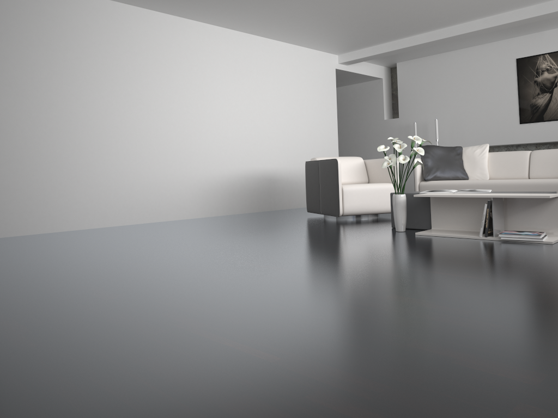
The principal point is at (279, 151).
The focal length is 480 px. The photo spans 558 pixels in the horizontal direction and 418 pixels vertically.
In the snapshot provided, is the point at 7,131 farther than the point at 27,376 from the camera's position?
Yes

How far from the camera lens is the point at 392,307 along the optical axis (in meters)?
1.77

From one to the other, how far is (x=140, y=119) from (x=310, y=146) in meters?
2.90

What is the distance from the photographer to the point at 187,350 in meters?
1.39

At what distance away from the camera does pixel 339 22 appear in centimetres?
635

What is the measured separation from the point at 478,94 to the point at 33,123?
21.0ft

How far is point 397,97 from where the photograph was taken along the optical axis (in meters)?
9.11

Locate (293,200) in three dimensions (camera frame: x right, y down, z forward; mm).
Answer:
(224, 726, 7171)

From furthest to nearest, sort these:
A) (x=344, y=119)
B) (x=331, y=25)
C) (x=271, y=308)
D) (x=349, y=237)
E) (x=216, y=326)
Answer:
(x=344, y=119) → (x=331, y=25) → (x=349, y=237) → (x=271, y=308) → (x=216, y=326)

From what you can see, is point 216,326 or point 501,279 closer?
point 216,326

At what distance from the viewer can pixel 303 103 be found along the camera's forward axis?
7437mm

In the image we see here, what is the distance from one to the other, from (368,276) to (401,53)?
6.44 m

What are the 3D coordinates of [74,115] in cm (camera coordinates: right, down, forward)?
(-212, -38, 498)

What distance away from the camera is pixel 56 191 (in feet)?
15.8

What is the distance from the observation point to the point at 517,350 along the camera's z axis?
1.32m

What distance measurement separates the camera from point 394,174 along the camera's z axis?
4056 millimetres

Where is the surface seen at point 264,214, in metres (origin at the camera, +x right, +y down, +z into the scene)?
(-0.19, 0.82, 6.19)

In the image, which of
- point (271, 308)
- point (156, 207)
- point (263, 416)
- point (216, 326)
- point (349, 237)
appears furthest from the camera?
point (156, 207)

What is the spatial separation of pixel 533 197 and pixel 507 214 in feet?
1.36

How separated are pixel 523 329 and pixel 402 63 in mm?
7689

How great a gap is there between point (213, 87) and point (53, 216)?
2.51 meters

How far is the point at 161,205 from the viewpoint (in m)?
5.62

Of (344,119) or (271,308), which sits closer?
(271,308)
